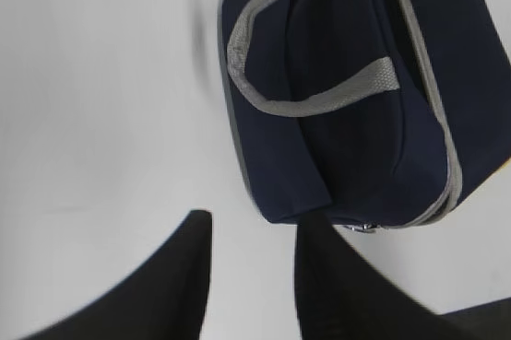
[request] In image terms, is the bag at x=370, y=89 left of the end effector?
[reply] no
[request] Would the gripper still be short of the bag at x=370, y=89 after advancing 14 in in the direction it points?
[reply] no
